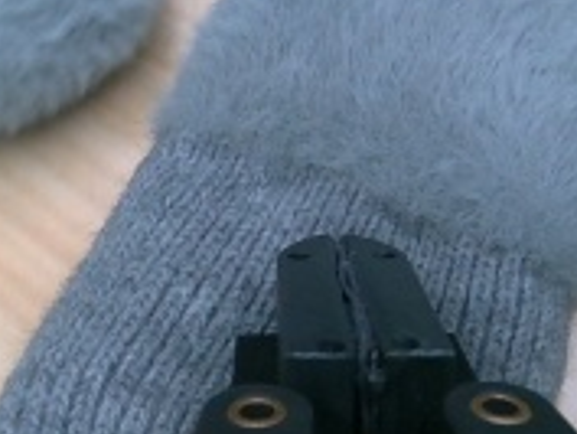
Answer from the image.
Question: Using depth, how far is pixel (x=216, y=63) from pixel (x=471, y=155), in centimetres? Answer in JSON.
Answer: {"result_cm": 5.4}

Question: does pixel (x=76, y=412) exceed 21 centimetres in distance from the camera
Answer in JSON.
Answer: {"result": false}

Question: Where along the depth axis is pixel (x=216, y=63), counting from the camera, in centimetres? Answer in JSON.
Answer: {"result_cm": 14.4}

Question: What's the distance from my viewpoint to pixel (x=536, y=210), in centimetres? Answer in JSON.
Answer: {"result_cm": 12.0}

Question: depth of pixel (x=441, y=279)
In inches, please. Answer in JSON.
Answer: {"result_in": 4.6}

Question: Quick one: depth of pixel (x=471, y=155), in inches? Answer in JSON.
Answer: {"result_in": 5.0}

